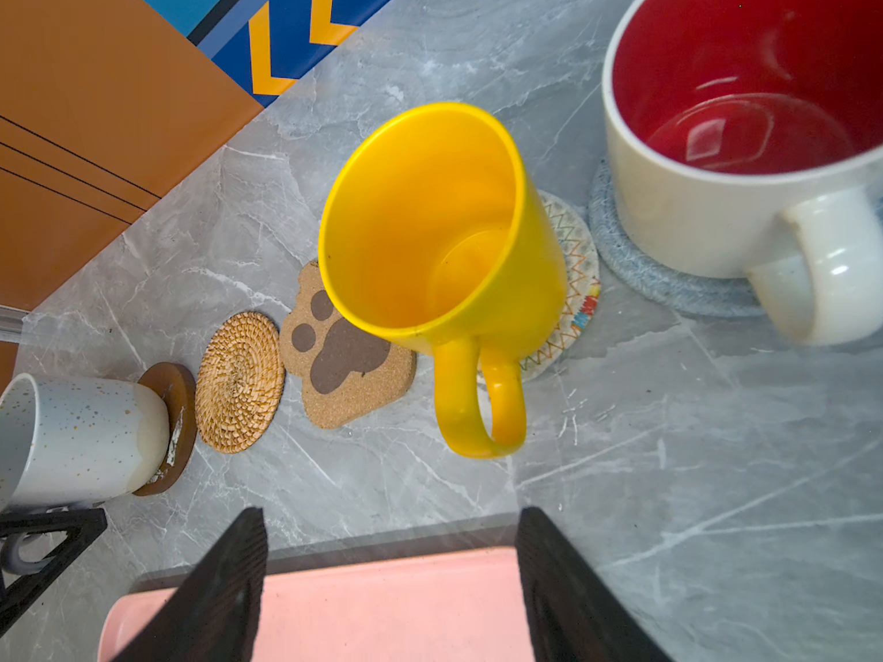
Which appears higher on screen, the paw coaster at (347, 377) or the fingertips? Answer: The paw coaster at (347, 377)
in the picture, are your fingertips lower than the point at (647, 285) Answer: Yep
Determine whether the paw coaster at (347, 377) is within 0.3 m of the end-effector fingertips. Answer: Yep
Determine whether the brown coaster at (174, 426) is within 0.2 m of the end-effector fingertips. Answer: Nope
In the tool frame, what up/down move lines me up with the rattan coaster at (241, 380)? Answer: Down: 0.105 m
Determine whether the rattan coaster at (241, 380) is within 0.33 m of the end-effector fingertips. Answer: Yep
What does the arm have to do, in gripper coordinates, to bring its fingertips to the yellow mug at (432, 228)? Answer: Right: 0.020 m, then up: 0.031 m, then forward: 0.131 m
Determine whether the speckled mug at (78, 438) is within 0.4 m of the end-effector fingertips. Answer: Yep
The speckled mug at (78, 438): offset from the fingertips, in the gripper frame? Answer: Left: 0.220 m, then down: 0.112 m, then forward: 0.143 m
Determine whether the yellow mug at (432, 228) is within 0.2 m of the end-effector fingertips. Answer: Yep
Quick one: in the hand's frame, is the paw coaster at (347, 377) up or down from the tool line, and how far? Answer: Down: 0.067 m
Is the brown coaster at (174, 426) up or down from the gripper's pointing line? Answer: Down
